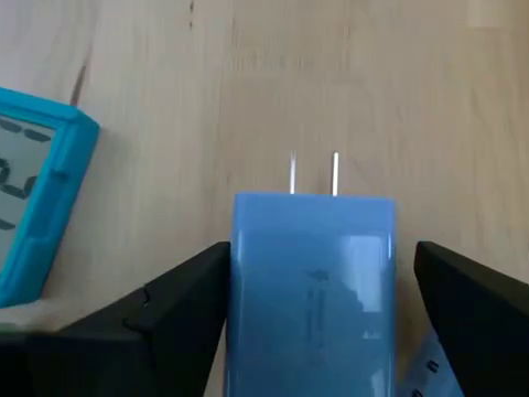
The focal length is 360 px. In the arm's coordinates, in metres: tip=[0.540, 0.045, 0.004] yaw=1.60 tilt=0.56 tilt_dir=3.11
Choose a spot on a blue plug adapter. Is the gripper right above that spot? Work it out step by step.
Blue plug adapter: at (313, 288)
Spot straight below the gripper: (330, 259)
Error right in the picture ≈ -0.006 m
Error up in the picture ≈ -0.008 m
Picture right, in the arm's axes = (cos(yaw), sin(yaw)) = (cos(1.60), sin(1.60)) = (-0.029, 1.000)
Picture up, in the arm's axes = (-sin(yaw), cos(yaw)) = (-1.000, -0.029)
Move = error right * picture right + error up * picture up = -0.006 * (-0.029, 1.000) + (-0.008) * (-1.000, -0.029) = (0.008, -0.006) m
Target = tip + move = (0.540, 0.045) + (0.008, -0.006) = (0.548, 0.039) m
Distance to move = sqrt(0.008^2 + (-0.006)^2) = 0.010 m
Lined up (within 0.02 m)? 0.010 < 0.02, so yes
